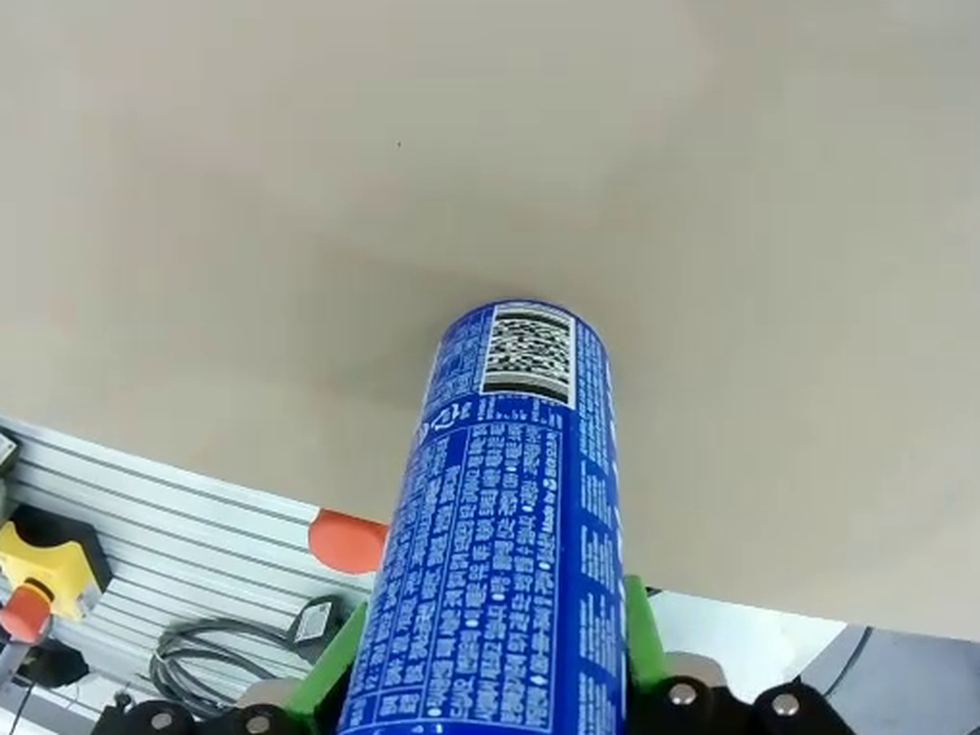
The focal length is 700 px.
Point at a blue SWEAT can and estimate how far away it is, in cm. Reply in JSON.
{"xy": [482, 714], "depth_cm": 8.6}
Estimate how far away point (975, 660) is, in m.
1.582
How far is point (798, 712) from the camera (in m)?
0.087
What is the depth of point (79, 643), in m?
0.651
